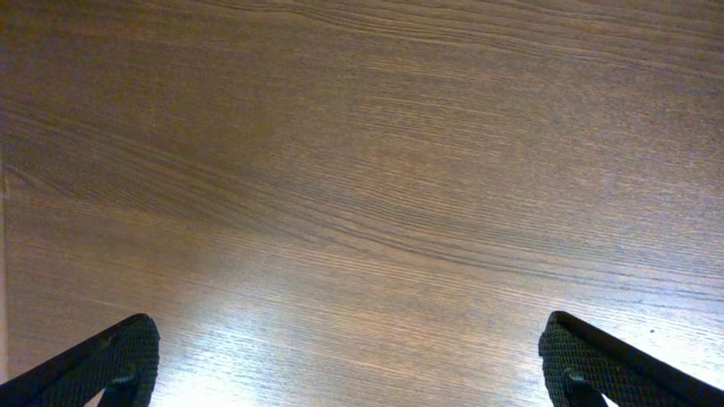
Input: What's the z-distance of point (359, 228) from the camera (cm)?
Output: 30.2 centimetres.
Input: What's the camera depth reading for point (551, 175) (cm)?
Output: 27.5 centimetres.
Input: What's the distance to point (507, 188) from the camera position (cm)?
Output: 28.1 centimetres.
